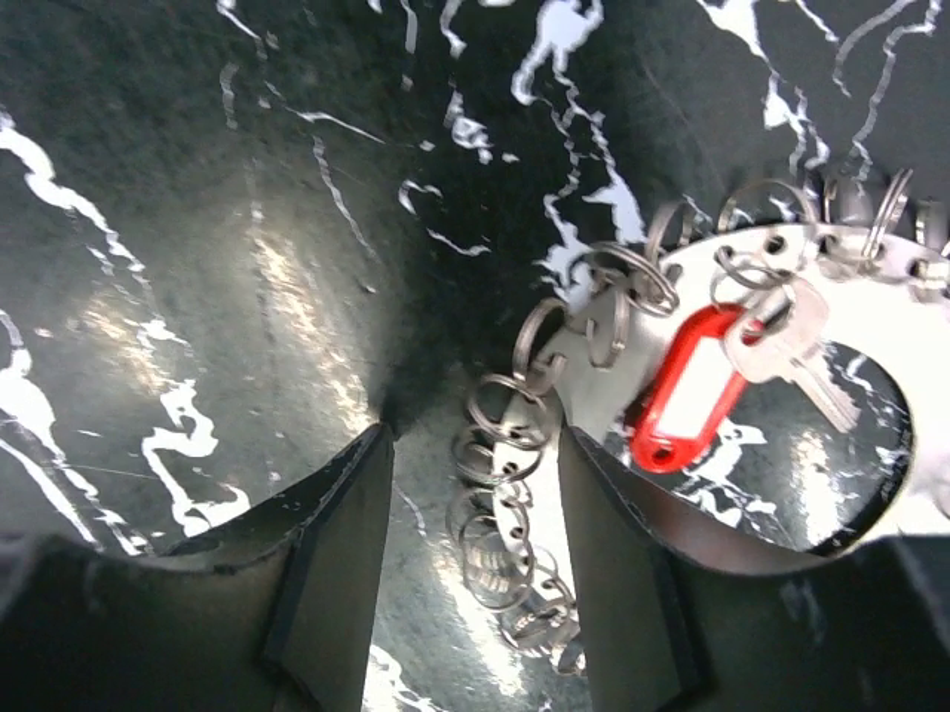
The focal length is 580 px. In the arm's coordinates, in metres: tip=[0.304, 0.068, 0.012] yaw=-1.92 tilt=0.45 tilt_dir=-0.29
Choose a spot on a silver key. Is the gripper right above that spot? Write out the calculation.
Silver key: pixel (790, 355)
Where the gripper would land: (474, 430)
Error right in the picture ~ 0.077 m
Error up in the picture ~ 0.023 m
Picture right, in the arm's axes = (cos(yaw), sin(yaw)) = (cos(-1.92), sin(-1.92)) = (-0.342, -0.940)
Picture up, in the arm's axes = (-sin(yaw), cos(yaw)) = (0.940, -0.342)
Move = error right * picture right + error up * picture up = 0.077 * (-0.342, -0.940) + 0.023 * (0.940, -0.342) = (-0.005, -0.080) m
Goal = tip + move = (0.304, 0.068) + (-0.005, -0.080) = (0.299, -0.012) m
Distance to move = sqrt((-0.005)**2 + (-0.080)**2) = 0.080 m
Lined up (within 0.02 m)? 0.080 >= 0.02, so no
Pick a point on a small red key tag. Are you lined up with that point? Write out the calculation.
Small red key tag: pixel (698, 386)
Where the gripper would land: (474, 430)
Error right in the picture ~ 0.055 m
Error up in the picture ~ 0.015 m
Picture right, in the arm's axes = (cos(yaw), sin(yaw)) = (cos(-1.92), sin(-1.92)) = (-0.342, -0.940)
Picture up, in the arm's axes = (-sin(yaw), cos(yaw)) = (0.940, -0.342)
Move = error right * picture right + error up * picture up = 0.055 * (-0.342, -0.940) + 0.015 * (0.940, -0.342) = (-0.005, -0.057) m
Goal = tip + move = (0.304, 0.068) + (-0.005, -0.057) = (0.299, 0.011) m
Distance to move = sqrt((-0.005)**2 + (-0.057)**2) = 0.057 m
Lined up (within 0.02 m)? 0.057 >= 0.02, so no
